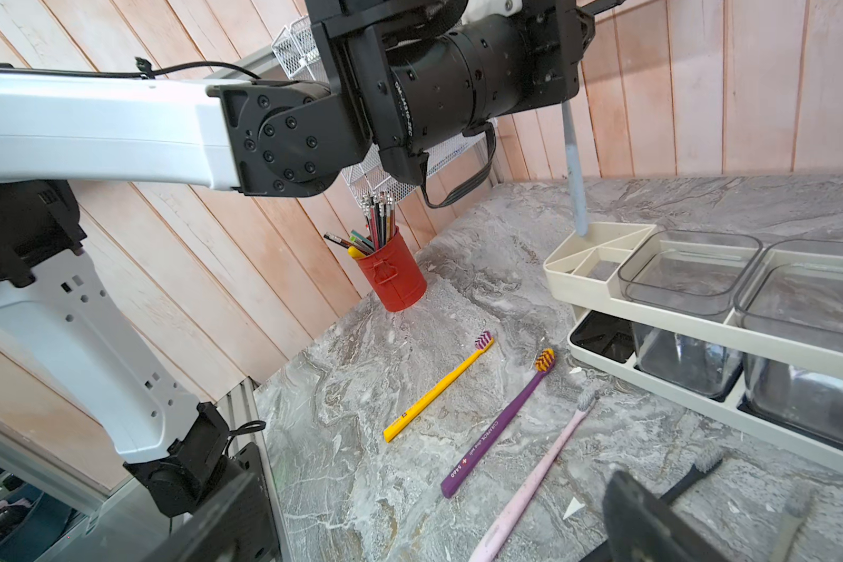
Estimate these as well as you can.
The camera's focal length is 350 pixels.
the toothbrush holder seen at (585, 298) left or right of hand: right
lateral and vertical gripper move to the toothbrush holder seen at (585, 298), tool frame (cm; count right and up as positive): 13.3, -5.9
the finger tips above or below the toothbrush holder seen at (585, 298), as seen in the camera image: below
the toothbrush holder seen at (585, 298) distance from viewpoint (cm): 32.0
